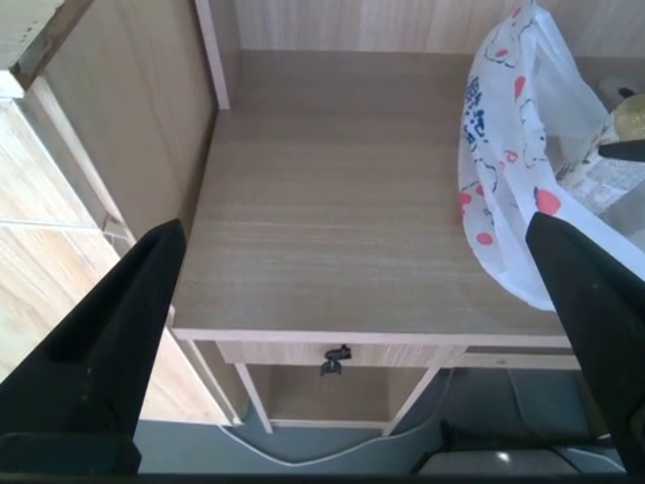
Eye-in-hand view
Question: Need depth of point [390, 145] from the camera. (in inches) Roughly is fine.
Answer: roughly 23 inches

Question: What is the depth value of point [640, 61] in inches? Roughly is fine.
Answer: roughly 28 inches

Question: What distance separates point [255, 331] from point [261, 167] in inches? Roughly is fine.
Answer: roughly 8 inches

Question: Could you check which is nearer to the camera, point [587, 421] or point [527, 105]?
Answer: point [527, 105]

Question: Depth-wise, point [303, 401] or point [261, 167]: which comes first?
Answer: point [261, 167]

